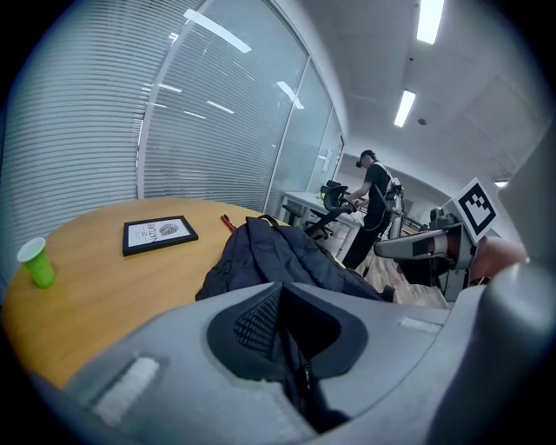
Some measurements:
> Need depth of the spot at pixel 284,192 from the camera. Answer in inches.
It's 63.8 inches away.
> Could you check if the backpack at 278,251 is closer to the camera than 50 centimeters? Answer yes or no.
yes
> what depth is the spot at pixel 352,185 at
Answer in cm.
Close to 387.6 centimeters.
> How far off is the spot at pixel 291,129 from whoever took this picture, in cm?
The depth is 123.4 centimeters.
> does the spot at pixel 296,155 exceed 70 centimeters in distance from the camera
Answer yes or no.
yes
